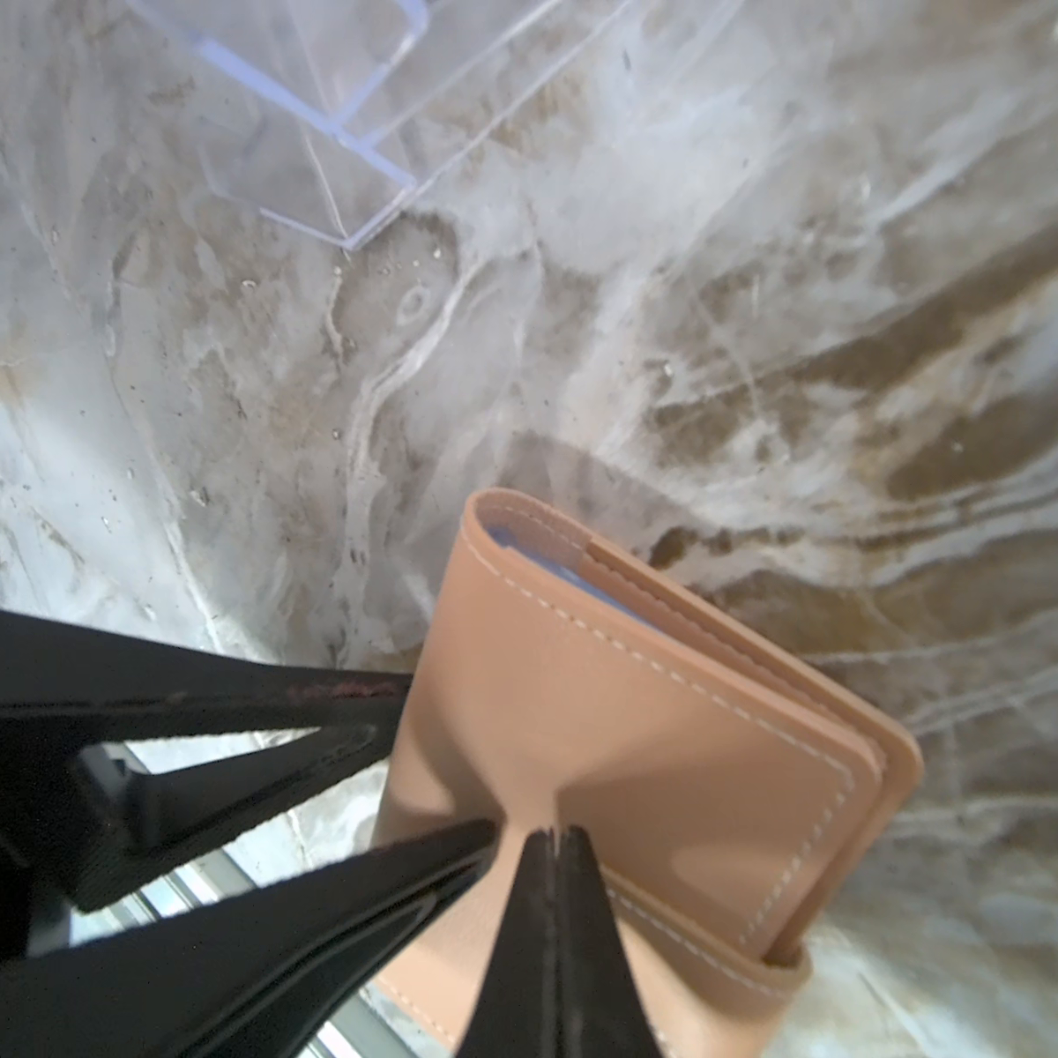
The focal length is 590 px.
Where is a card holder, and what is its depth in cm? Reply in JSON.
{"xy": [607, 711], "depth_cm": 9.0}
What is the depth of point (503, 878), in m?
0.107
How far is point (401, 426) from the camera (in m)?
0.123
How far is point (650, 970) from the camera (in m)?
0.093
